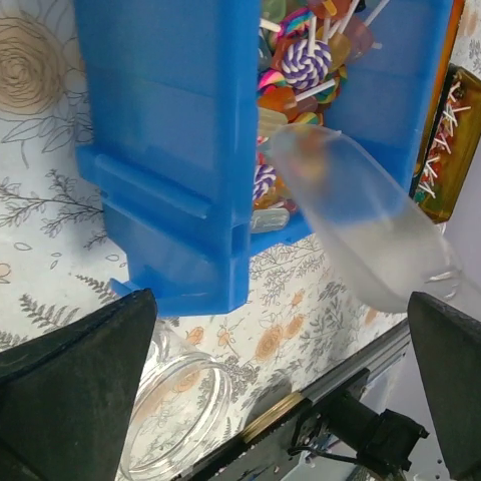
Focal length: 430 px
> Suppose you drive the end effector forward by 5 in. Would you still come up short of the translucent white scoop @ 388,250? Return a boolean.
False
> how far left or right do the fingers have to go to be in line with the translucent white scoop @ 388,250
2 in right
> Quick sanity check: is the blue rectangular plastic bin @ 169,49 closer than 2 in to the end effector tips? Return a boolean.
False
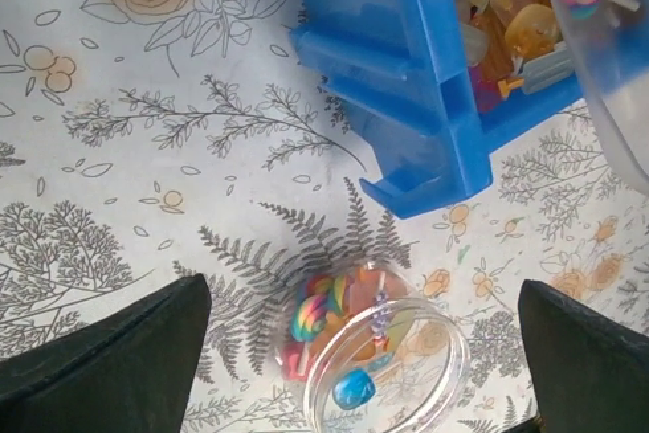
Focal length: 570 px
> Suppose you drive the end effector forward by 1 in. Would you still come up short of the blue bin @ 375,41? Return a boolean.
True
> Quick sanity check: is the jar @ 371,352 closer than 9 in to the end effector tips? Return a boolean.
True
